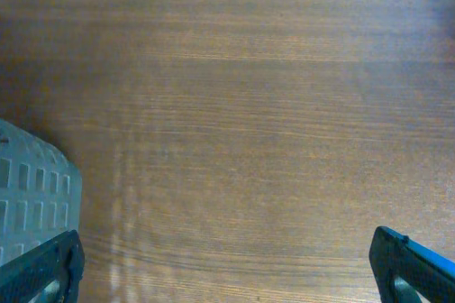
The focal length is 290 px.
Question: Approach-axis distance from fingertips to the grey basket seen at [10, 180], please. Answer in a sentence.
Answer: The axial distance from the jaws to the grey basket seen at [10, 180] is 13.3 cm.

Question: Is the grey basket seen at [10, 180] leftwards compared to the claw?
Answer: yes

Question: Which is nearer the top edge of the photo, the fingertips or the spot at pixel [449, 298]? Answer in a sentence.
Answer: The fingertips are nearer the top of the photo than the spot at pixel [449, 298].

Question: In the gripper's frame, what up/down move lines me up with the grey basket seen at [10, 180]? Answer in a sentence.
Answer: The gripper's vertical error to the grey basket seen at [10, 180], expressed in its own frame, is 6.5 cm down.

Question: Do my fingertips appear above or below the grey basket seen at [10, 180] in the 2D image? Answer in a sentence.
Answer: In the 2D image, the fingertips are below the grey basket seen at [10, 180].

